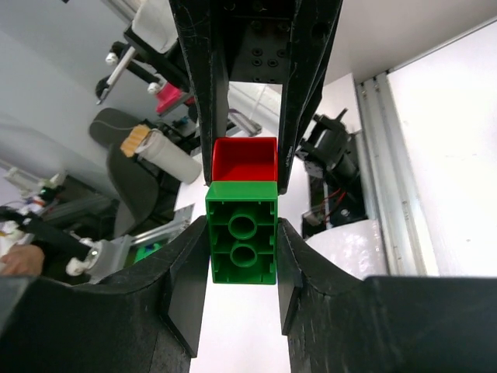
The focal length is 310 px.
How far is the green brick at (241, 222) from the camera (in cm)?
15.0
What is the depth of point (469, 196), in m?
0.434
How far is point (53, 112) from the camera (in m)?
2.355
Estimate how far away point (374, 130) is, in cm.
61.3
